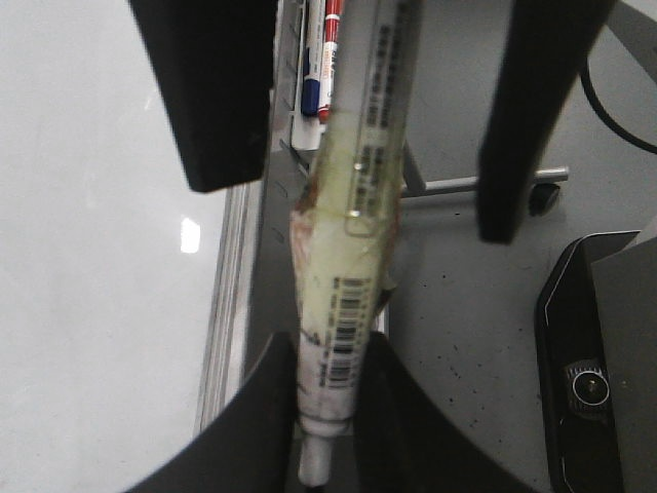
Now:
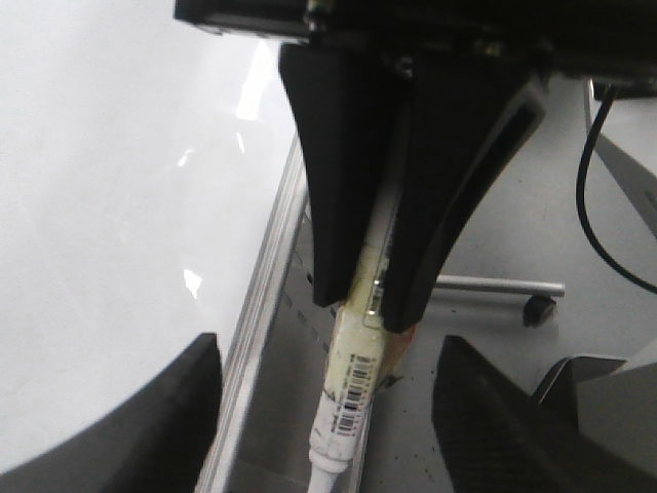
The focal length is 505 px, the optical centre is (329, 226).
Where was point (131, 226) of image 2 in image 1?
[68, 185]
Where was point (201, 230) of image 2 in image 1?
[154, 177]
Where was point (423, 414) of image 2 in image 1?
[441, 318]
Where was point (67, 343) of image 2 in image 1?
[20, 331]
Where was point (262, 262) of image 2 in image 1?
[232, 201]
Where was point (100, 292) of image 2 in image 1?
[46, 267]
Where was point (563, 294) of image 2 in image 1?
[566, 177]
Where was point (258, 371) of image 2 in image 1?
[248, 321]
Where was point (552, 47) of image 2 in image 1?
moved
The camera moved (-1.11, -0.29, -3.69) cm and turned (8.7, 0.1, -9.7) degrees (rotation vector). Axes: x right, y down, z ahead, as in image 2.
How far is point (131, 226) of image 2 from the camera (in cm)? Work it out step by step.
Match in image 1: (68, 185)
Lens distortion: small
Without the rotation = (68, 185) rotated by (-8.7, -0.1, 9.7) degrees = (73, 218)
Shift in x = 73 - 131 = -58 px
Pixels from centre = 73 - 329 = -256 px
Depth = (focal length · move right - pixels from centre · move ahead) / shift = (505 · (-1.11) - (-256) · (-3.69)) / (-58) = (-560.55 - 944.64) / (-58) = -1505.19 / (-58) = 26.0 cm
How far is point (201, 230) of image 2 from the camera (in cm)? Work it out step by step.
Match in image 1: (154, 177)
Lens distortion: small
Without the rotation = (154, 177) rotated by (-8.7, -0.1, 9.7) degrees = (159, 225)
Shift in x = 159 - 201 = -42 px
Pixels from centre = 159 - 329 = -170 px
Depth = (focal length · move right - pixels from centre · move ahead) / shift = (505 · (-1.11) - (-170) · (-3.69)) / (-42) = (-560.55 - 627.3) / (-42) = -1187.85 / (-42) = 28.3 cm
